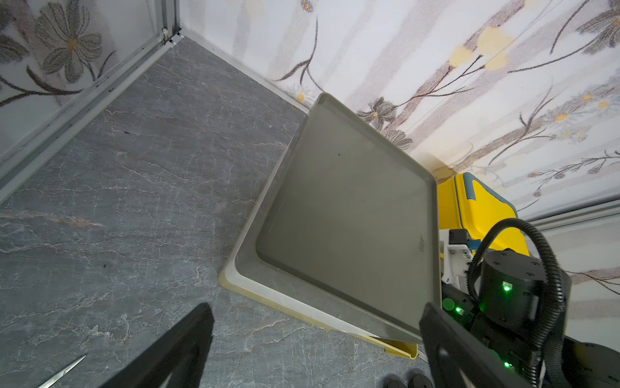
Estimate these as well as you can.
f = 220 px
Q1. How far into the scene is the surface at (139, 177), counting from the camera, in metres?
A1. 0.319 metres

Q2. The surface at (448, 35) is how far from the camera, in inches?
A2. 16.4 inches

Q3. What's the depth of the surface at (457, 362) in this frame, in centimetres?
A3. 7.2 centimetres

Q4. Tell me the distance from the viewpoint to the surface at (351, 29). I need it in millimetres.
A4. 433 millimetres

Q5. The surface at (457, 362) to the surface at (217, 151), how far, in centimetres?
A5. 41.2 centimetres

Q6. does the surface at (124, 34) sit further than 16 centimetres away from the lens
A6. Yes

